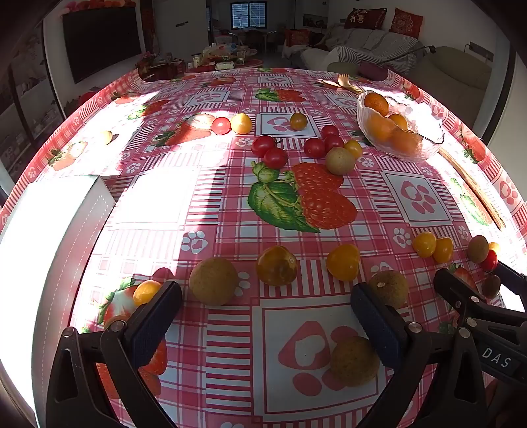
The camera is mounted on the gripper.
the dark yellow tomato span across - 2.2 centimeters.
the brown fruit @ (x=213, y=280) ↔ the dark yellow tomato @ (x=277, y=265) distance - 3.3 centimeters.
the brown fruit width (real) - 2.4 centimeters.
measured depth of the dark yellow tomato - 10.2 centimeters.
